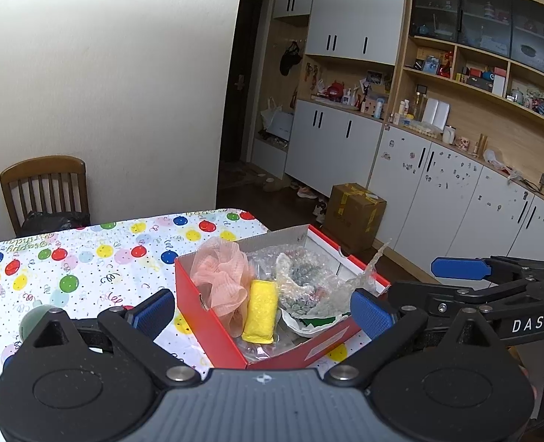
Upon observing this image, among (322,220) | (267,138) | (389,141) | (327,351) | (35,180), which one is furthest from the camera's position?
(267,138)

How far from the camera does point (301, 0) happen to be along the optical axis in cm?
215.1

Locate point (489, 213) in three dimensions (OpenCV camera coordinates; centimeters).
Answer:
(137.6, -5.6, 136.8)

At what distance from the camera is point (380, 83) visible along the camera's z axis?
7.057 feet

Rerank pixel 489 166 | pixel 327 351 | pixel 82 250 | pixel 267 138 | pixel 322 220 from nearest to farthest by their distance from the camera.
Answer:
pixel 327 351 < pixel 82 250 < pixel 489 166 < pixel 322 220 < pixel 267 138

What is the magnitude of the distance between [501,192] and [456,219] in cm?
38.3

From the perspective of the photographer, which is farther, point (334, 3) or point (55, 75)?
point (334, 3)

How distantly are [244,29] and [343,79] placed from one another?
4.186 ft

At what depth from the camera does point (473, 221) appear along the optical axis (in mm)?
1466

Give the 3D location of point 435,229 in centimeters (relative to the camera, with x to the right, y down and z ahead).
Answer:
(113.9, 5.7, 170.1)

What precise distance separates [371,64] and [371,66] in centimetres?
9.8

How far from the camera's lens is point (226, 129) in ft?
10.134

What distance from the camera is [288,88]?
290.9cm

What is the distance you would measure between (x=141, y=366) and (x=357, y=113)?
2394 mm

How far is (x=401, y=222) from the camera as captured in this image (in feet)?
6.282

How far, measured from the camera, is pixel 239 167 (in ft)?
10.618

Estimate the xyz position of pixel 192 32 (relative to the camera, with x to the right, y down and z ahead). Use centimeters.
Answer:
(-36.3, -88.6, 104.9)

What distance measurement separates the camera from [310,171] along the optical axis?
2597mm

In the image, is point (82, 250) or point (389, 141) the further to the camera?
point (389, 141)

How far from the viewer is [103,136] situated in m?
1.044

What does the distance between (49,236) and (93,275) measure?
0.705ft

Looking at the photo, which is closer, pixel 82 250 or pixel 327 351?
pixel 327 351

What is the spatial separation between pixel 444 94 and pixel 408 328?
7.515 feet
